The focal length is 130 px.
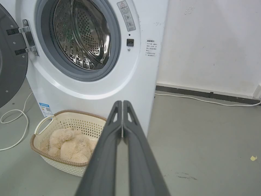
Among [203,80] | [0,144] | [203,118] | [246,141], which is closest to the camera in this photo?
[0,144]

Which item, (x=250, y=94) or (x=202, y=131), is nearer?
(x=202, y=131)

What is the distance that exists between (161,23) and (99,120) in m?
0.45

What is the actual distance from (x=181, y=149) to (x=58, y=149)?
56.3cm

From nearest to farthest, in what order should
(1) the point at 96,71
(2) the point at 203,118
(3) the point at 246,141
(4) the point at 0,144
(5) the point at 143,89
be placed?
1. (5) the point at 143,89
2. (1) the point at 96,71
3. (4) the point at 0,144
4. (3) the point at 246,141
5. (2) the point at 203,118

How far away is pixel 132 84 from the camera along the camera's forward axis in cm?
47.6

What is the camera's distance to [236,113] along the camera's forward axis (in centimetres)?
89.2

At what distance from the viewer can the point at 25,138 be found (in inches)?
26.05

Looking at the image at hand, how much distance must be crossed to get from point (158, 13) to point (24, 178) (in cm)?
76.3

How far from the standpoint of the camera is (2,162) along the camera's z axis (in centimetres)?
54.9

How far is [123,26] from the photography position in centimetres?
39.7

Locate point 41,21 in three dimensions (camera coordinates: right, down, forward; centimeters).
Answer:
(-32.3, -28.0, 45.1)

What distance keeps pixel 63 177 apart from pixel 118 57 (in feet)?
1.72

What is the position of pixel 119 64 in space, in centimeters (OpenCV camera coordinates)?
(-4.0, -11.8, 46.8)

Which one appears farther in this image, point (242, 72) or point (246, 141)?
point (242, 72)

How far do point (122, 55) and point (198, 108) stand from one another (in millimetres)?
712

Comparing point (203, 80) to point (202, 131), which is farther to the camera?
point (203, 80)

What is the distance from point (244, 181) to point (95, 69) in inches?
29.89

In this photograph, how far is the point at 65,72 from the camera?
0.55 meters

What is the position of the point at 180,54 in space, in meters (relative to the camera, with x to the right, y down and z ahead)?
(0.323, -0.289, 0.899)

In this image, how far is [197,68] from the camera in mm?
926

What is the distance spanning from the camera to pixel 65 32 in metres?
0.57

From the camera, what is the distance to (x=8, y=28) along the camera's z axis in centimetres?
41.6
